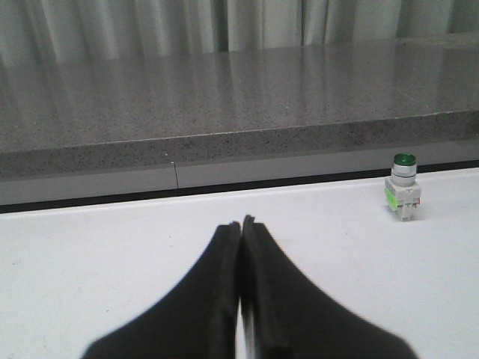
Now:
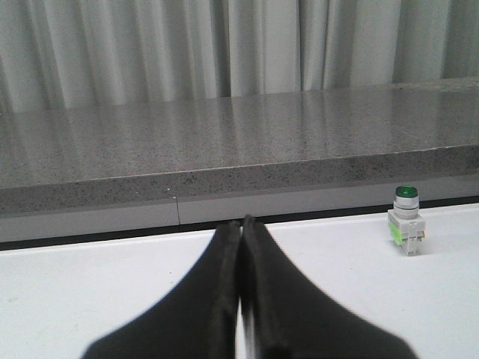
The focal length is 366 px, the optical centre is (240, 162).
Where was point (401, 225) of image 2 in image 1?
[397, 192]
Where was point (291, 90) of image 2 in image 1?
[291, 45]
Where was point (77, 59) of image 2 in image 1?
[66, 10]
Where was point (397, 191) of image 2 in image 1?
[396, 159]
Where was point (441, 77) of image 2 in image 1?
[448, 31]
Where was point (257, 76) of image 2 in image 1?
[256, 29]
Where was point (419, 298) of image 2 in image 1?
[411, 263]
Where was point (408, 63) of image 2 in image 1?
[413, 16]
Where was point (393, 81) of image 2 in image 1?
[397, 35]
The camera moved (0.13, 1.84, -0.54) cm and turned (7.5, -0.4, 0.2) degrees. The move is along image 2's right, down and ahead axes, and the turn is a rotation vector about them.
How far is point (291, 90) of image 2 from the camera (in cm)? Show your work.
Match in image 1: (291, 45)
Lens distortion: small
Without the rotation = (291, 45) rotated by (-7.5, 0.4, -0.2) degrees = (292, 96)
Disparity in y = 96 - 90 = 6 px, too small to triangulate
Estimated depth ≈ 111.0 cm
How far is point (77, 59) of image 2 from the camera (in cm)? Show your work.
Match in image 1: (66, 10)
Lens distortion: small
Without the rotation = (66, 10) rotated by (-7.5, 0.4, -0.2) degrees = (76, 65)
Disparity in y = 65 - 59 = 6 px, too small to triangulate
Estimated depth ≈ 106.7 cm
